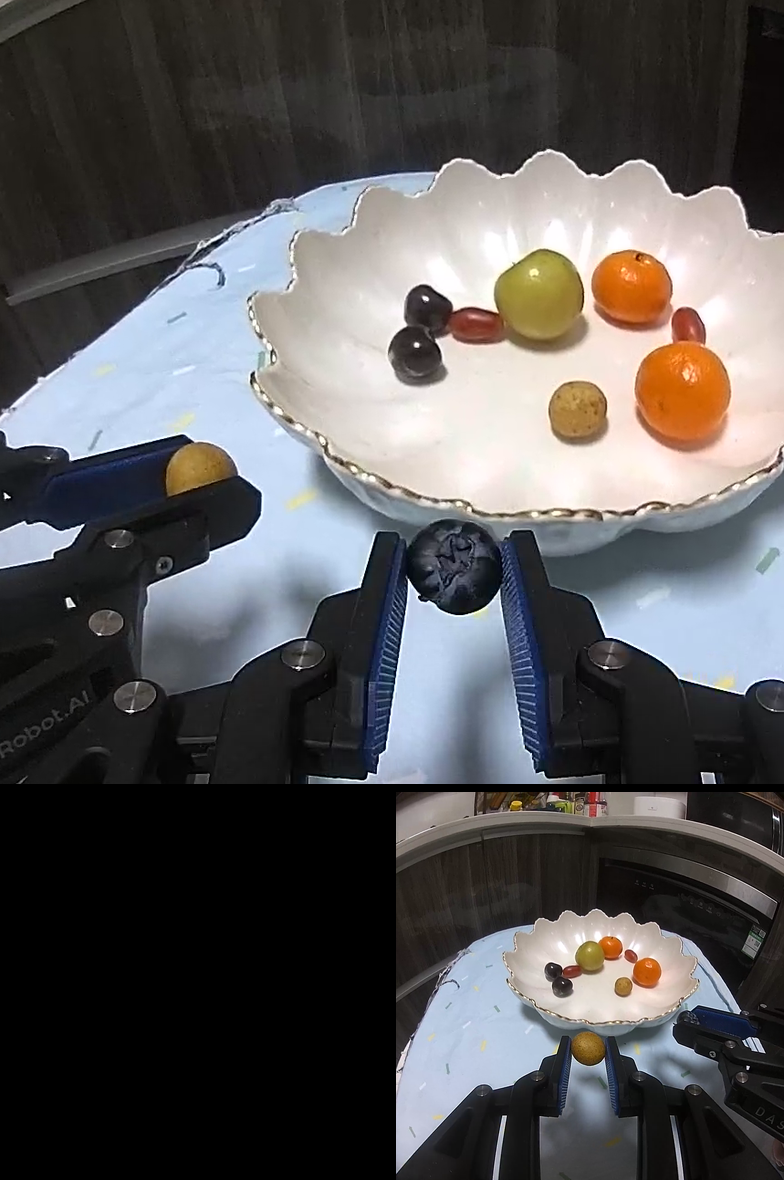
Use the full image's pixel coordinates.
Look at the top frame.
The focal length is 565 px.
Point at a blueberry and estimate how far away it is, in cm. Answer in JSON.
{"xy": [454, 569], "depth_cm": 11.4}
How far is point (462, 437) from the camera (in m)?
0.262
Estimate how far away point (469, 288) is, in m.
0.349
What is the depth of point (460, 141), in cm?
58.8
